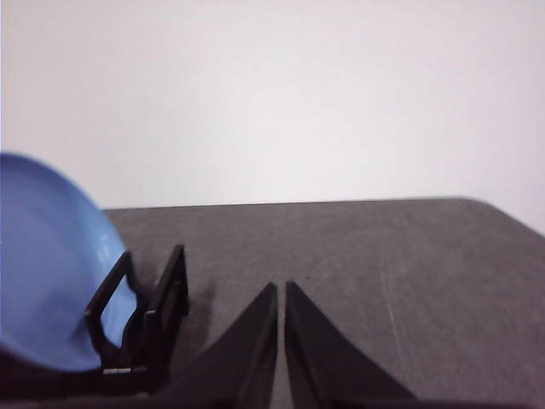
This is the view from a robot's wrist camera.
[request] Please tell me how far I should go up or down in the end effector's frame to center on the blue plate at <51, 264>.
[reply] 10.5 centimetres down
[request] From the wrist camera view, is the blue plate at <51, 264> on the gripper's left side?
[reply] yes
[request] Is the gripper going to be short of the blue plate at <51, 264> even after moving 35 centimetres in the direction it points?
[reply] no
